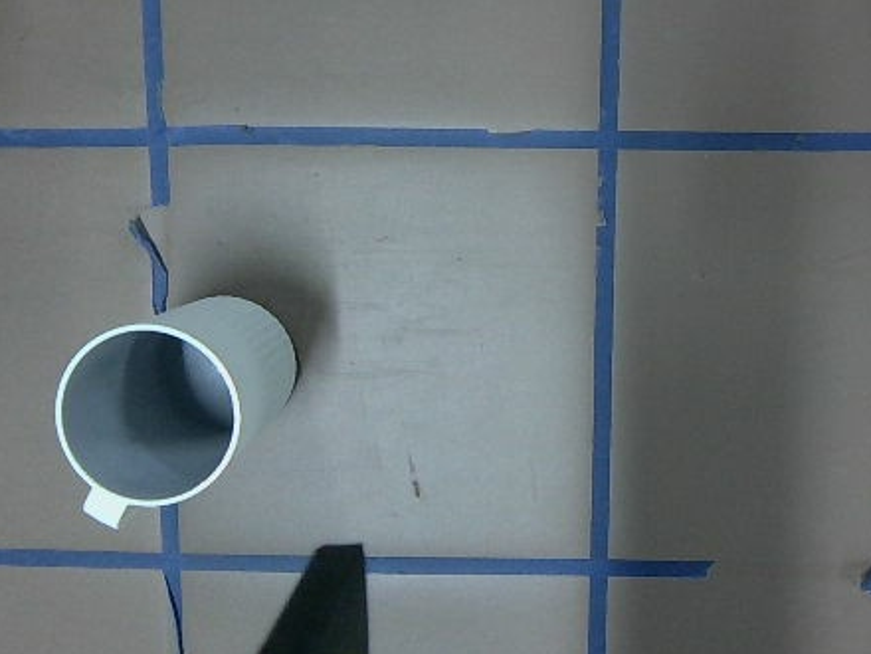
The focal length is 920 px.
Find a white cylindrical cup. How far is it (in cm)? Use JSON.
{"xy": [159, 401], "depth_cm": 48.0}
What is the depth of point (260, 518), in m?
0.51
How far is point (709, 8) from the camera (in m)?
0.48
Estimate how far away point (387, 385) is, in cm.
50.1
